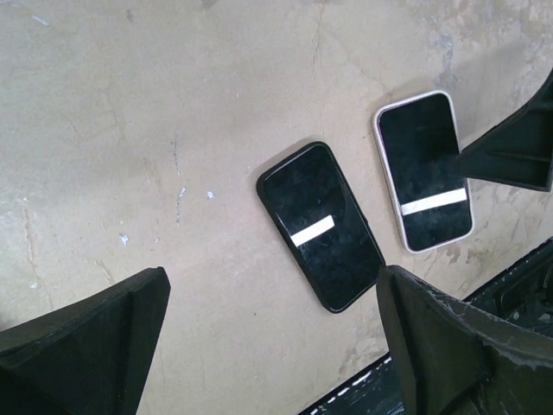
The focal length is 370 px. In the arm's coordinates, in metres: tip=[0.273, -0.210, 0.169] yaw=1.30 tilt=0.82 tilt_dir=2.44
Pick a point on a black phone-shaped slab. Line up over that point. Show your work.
Black phone-shaped slab: pixel (321, 225)
Spot straight below the gripper: (199, 223)
Error right in the image ~ 0.104 m
Error up in the image ~ -0.005 m
Image right, in the arm's axes = (cos(yaw), sin(yaw)) = (cos(1.30), sin(1.30)) = (0.267, 0.964)
Image up, in the arm's axes = (-sin(yaw), cos(yaw)) = (-0.964, 0.267)
Move = error right * image right + error up * image up = 0.104 * (0.267, 0.964) + (-0.005) * (-0.964, 0.267) = (0.033, 0.099) m
New position = tip + move = (0.273, -0.210) + (0.033, 0.099) = (0.306, -0.111) m
Distance to move = sqrt(0.033**2 + 0.099**2) = 0.104 m
Already lined up (within 0.02 m)? 0.104 >= 0.02, so no
